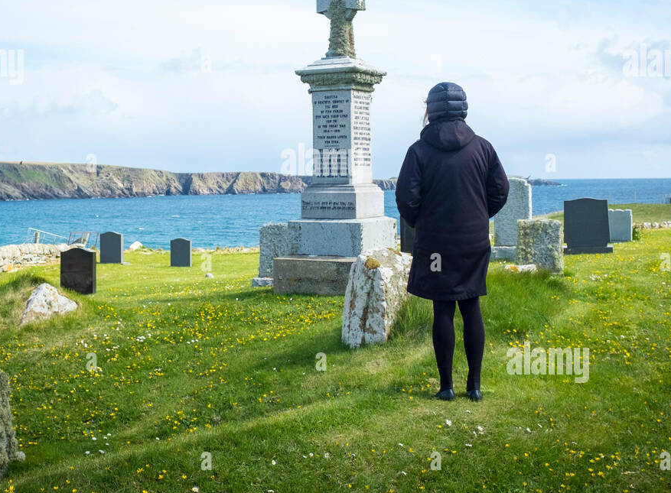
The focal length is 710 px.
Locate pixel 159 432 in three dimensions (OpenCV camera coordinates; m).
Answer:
(-1.91, 2.01, 7.82)

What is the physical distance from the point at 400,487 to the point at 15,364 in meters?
7.20

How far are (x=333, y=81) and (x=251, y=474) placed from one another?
9.75 meters

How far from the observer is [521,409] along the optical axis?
6755 millimetres

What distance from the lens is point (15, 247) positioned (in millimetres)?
35253

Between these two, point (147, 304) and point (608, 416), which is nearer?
point (608, 416)

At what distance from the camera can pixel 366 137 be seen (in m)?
14.7

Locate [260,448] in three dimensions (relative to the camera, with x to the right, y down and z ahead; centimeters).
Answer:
(-65, 175, 630)

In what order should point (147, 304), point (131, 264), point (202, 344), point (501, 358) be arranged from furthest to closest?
point (131, 264)
point (147, 304)
point (202, 344)
point (501, 358)

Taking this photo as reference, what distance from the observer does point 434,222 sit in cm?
640

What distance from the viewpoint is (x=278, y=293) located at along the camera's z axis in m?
13.9

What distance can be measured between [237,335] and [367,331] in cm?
282

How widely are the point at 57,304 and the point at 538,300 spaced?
837cm

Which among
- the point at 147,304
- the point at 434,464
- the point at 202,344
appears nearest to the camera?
the point at 434,464

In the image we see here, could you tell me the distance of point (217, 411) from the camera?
8.20m

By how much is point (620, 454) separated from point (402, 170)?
118 inches

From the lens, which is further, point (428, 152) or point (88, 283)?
point (88, 283)

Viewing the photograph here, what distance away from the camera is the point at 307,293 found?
13.6m

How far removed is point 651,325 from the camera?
1041 cm

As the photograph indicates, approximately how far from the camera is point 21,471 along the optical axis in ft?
22.2

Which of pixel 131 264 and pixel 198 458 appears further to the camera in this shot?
pixel 131 264

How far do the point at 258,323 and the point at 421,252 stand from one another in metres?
5.92

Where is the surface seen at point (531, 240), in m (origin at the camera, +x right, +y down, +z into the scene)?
(4.54, -0.15, 16.58)
